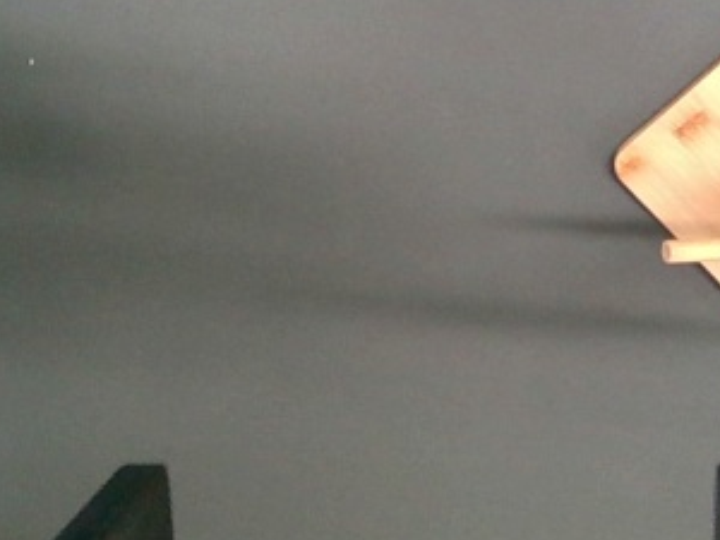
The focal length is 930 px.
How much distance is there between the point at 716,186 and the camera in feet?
1.714

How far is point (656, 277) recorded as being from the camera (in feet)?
1.847

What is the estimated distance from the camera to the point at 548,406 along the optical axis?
61.2cm

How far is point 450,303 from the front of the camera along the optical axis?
60.1 cm

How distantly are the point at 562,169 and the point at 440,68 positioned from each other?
96 mm

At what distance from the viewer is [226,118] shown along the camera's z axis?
58.9cm

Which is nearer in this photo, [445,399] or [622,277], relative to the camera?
[622,277]

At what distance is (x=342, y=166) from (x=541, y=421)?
0.697 ft

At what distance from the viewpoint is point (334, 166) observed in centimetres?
58.5

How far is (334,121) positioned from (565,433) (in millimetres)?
254

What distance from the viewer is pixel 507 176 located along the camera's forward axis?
1.842 ft

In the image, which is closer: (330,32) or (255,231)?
(330,32)

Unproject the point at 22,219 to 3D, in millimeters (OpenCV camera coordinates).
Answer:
(-220, -35, 647)

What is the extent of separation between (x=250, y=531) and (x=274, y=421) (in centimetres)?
9.2

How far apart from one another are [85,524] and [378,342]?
0.485 meters

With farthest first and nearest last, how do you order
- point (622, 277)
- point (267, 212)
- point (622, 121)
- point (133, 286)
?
point (133, 286), point (267, 212), point (622, 277), point (622, 121)

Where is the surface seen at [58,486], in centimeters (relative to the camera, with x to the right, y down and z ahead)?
(-21.2, 15.2, 71.9)

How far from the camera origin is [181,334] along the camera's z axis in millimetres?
652

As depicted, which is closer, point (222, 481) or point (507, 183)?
point (507, 183)

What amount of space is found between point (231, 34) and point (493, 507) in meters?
0.358

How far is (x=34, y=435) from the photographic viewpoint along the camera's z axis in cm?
70.8

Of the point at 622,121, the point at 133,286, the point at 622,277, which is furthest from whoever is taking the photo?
the point at 133,286

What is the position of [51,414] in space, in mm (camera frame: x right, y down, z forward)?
(-213, 98, 698)
